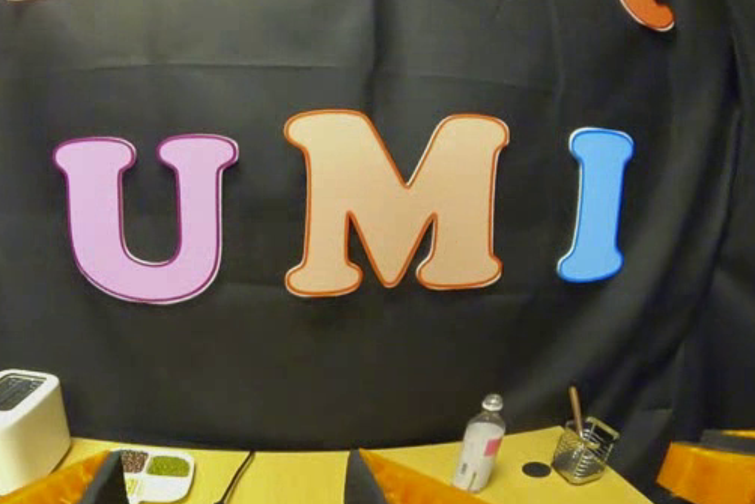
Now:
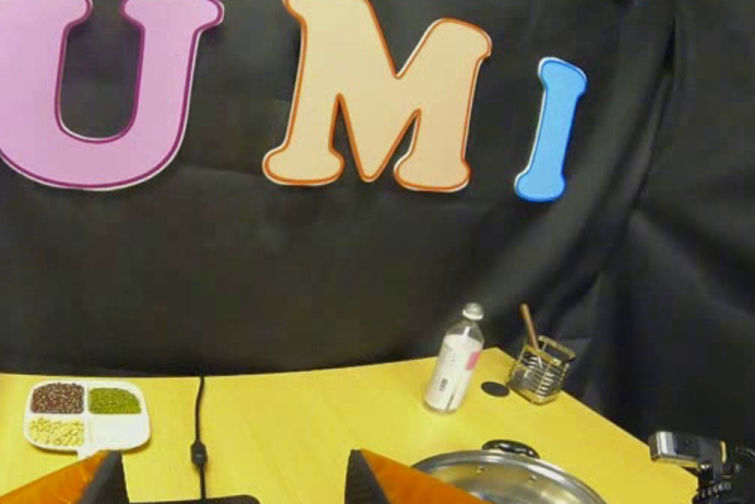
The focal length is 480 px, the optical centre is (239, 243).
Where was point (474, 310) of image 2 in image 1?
[493, 401]
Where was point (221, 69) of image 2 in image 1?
[245, 198]
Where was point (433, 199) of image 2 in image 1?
[464, 295]
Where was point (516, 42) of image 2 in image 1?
[541, 119]
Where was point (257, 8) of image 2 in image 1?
[269, 138]
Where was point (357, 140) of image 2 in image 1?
[372, 251]
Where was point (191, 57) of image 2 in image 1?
[217, 193]
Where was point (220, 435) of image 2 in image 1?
[246, 499]
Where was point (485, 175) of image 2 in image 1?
[521, 264]
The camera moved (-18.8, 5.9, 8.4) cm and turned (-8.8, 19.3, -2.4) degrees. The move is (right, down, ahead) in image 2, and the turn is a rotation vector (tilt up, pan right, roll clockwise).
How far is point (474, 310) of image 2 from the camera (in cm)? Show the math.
Same point in image 1: (493, 401)
Lens distortion: too large to triangulate
Depth ≈ 59.5 cm
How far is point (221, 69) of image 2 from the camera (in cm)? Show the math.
Same point in image 1: (245, 198)
Lens distortion: too large to triangulate
Depth ≈ 54.9 cm
